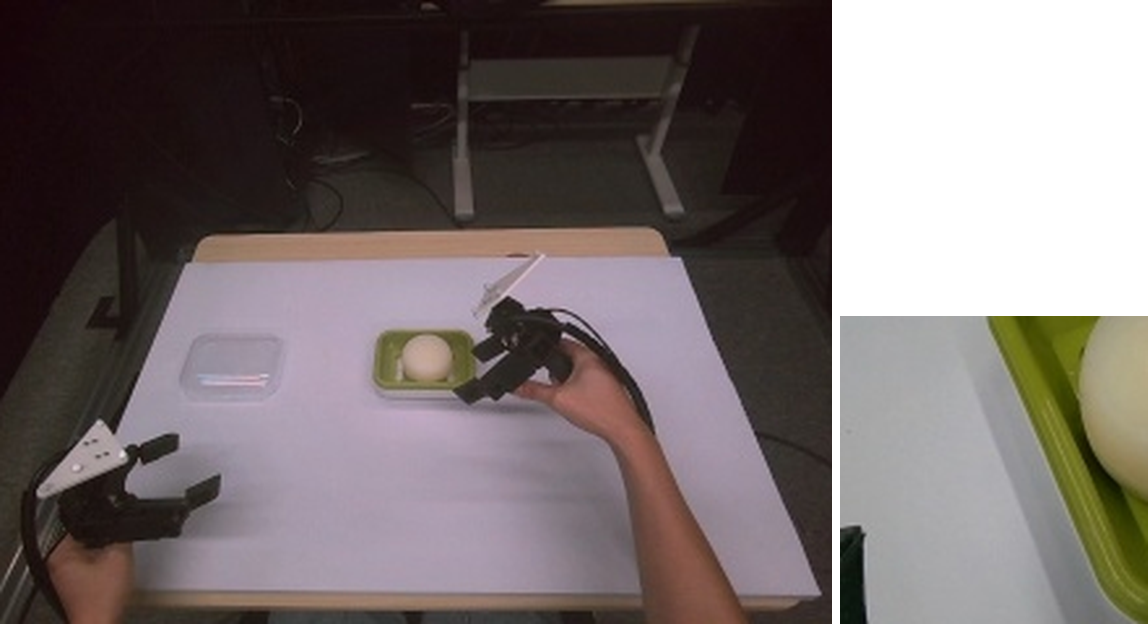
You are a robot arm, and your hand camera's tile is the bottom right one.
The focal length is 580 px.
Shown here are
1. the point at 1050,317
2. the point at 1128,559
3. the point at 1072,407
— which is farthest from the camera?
the point at 1050,317

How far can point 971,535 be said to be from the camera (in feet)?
0.63

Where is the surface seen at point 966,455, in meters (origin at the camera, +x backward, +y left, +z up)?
(-0.204, 0.010, 0.005)

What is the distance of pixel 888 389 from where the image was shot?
223 mm

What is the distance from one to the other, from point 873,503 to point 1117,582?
97mm

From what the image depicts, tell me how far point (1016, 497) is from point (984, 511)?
1.2 centimetres

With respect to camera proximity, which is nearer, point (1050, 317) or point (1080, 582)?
point (1080, 582)

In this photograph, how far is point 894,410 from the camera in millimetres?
218

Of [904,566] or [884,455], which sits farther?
[884,455]

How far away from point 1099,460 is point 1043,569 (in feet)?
0.13

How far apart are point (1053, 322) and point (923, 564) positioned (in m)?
0.09

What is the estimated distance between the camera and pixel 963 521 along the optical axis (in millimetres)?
194

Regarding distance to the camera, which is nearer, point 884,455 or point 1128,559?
point 1128,559

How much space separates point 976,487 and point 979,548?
0.02 metres

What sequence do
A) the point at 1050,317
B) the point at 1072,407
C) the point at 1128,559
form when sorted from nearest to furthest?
the point at 1128,559 < the point at 1072,407 < the point at 1050,317

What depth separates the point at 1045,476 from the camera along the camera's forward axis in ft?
0.64

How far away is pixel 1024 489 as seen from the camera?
19.5 centimetres

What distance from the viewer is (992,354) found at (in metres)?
0.22

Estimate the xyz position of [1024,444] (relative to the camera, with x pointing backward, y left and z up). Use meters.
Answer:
(-0.202, -0.011, 0.008)

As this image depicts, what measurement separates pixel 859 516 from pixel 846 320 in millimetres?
88

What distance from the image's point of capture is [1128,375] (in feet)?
0.51

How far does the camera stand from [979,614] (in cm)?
17.9

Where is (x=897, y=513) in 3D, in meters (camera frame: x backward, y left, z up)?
(-0.199, 0.033, -0.015)
